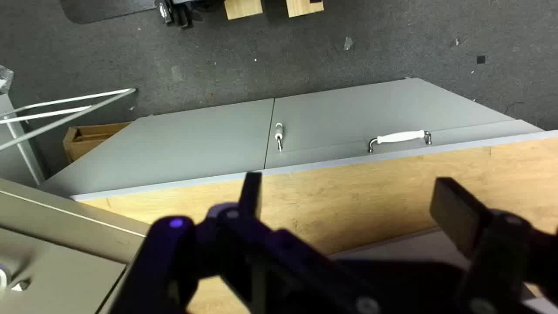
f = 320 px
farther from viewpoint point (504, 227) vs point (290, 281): point (504, 227)
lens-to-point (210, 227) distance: 11.7 cm
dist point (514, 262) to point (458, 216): 5.2 cm
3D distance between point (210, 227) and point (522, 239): 10.4 cm
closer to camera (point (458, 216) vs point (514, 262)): point (514, 262)
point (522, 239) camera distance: 10.3 cm
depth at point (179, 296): 9.1 cm
